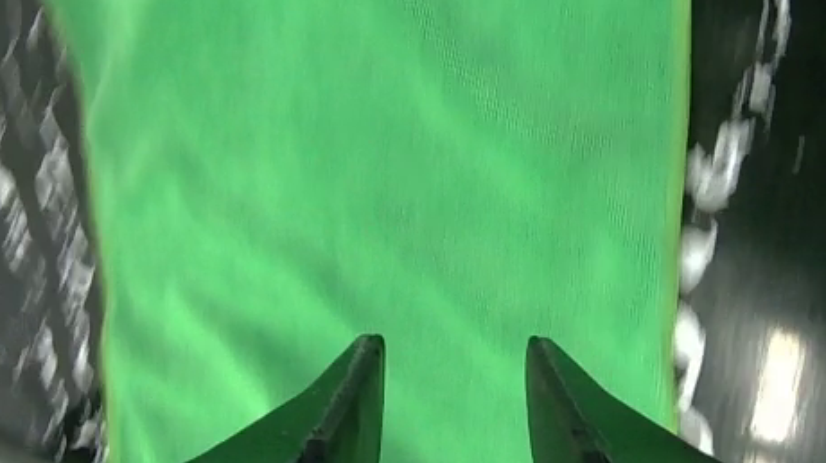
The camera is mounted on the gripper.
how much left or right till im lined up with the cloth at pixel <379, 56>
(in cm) left 2.9 cm
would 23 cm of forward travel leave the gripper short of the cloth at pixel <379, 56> no
